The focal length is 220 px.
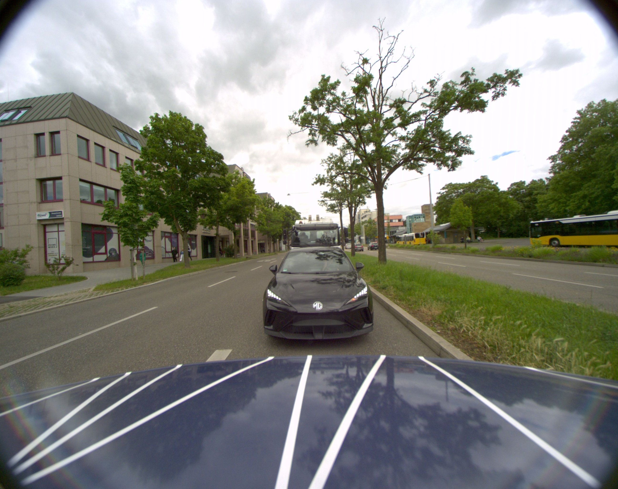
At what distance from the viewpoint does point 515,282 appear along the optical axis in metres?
8.05

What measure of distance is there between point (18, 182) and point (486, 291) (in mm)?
28370

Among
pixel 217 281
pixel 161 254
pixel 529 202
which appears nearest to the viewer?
pixel 217 281

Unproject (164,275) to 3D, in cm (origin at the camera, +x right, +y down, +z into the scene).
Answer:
(-864, 170, 1286)

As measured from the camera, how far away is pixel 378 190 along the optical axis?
11831 mm

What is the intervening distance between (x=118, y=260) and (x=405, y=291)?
2332 centimetres

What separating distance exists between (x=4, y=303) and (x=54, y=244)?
10.5 m

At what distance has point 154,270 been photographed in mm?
17108

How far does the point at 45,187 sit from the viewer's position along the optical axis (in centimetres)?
1616

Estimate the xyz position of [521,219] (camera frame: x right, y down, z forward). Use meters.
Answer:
(54.32, -7.14, 55.87)

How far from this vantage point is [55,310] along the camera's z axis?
20.6ft

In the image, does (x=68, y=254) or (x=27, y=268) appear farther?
(x=68, y=254)

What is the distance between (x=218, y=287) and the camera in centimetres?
940

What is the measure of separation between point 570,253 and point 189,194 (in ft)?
84.5

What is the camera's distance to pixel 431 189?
31093 mm

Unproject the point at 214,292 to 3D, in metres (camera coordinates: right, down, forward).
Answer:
(-3.79, 1.78, 8.56)

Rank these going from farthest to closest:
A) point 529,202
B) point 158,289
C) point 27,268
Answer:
1. point 529,202
2. point 27,268
3. point 158,289

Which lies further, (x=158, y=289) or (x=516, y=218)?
(x=516, y=218)

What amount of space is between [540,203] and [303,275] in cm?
3460

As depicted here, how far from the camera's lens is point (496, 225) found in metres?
59.0

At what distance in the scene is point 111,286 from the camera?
10.5 metres

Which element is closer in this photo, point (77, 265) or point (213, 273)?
point (213, 273)

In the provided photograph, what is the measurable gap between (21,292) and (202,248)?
20644mm
